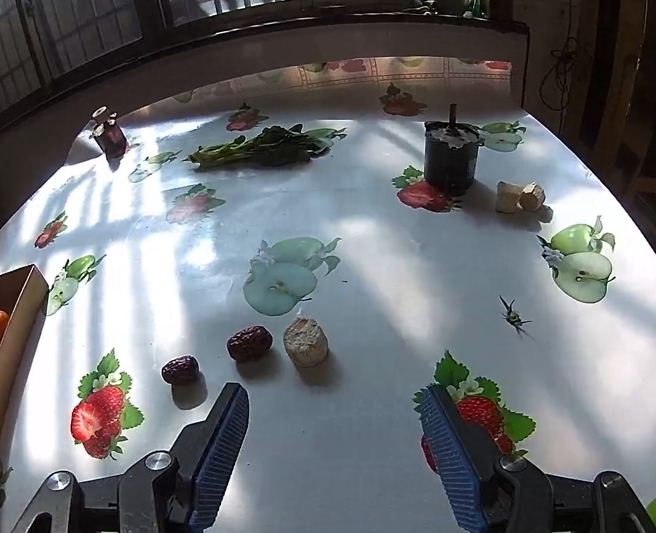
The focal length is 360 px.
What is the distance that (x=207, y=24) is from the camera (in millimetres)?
1106

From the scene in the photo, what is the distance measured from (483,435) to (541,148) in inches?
17.13

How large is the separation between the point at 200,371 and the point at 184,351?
24 mm

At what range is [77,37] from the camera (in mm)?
1140

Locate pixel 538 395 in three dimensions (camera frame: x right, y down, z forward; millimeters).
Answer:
(138, 82, 196)

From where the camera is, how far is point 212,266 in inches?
12.54

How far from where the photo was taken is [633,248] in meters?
0.230

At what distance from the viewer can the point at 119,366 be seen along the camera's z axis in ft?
0.817

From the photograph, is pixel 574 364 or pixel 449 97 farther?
pixel 449 97

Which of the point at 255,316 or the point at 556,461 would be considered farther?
the point at 255,316

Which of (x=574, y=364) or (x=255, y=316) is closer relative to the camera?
(x=574, y=364)

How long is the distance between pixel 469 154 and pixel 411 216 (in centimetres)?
9.4

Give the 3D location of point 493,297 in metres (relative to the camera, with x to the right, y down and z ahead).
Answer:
(0.128, 0.022, 0.259)

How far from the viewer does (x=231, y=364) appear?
0.797 feet

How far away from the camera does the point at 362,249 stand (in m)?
0.312

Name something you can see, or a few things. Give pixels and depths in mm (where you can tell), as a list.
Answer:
- black pot (451, 158): 340 mm
- shallow cardboard box (19, 326)
- white fruit-print cloth (368, 279): 287 mm
- pale round chunk (305, 342): 227 mm
- small dark bottle (110, 135): 584 mm

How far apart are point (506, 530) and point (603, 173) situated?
1.387 m

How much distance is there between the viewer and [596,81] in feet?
2.944
